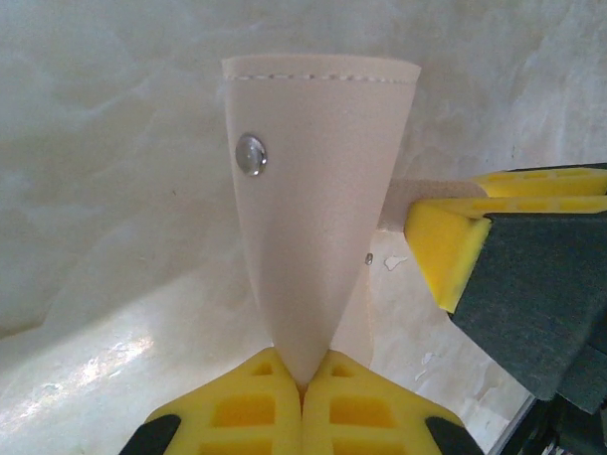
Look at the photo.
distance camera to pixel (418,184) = 0.154 m
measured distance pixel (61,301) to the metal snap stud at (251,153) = 0.064 m
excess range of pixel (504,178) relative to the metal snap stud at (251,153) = 0.078 m
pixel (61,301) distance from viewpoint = 0.096 m
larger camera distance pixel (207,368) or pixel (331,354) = pixel (207,368)
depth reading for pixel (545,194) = 0.140 m
